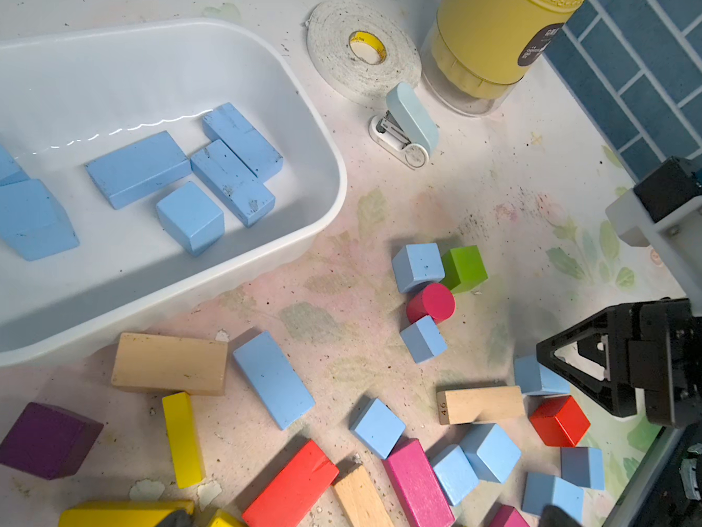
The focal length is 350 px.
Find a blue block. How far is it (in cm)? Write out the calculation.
Location: (259, 357)
Endpoints: (249, 341), (299, 417)
Size in the image = √((299 − 249)² + (417 − 341)²) = 91 px
True size ≈ 5.9 cm
Distance = focal length × true size ÷ size in the image = 350 × 5.9 ÷ 91 = 22.7 cm
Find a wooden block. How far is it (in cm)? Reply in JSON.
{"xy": [158, 363], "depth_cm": 20.7}
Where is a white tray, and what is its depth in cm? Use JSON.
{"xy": [71, 94], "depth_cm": 22.6}
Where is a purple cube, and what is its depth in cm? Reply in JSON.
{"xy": [50, 437], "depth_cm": 18.3}
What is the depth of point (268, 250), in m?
0.211
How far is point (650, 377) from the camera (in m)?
0.199
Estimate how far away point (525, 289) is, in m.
0.356
